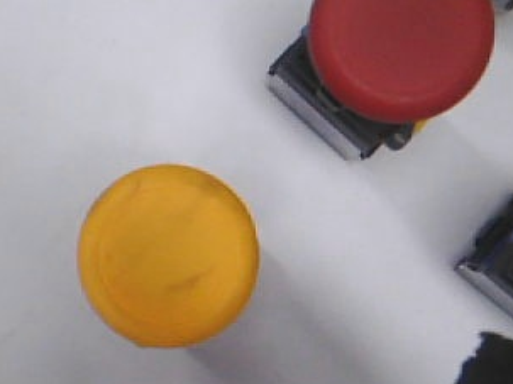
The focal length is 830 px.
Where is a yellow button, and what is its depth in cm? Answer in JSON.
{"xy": [170, 241], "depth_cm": 17.2}
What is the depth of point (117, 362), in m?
0.24
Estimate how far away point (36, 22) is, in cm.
24.9
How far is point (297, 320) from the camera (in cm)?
24.5
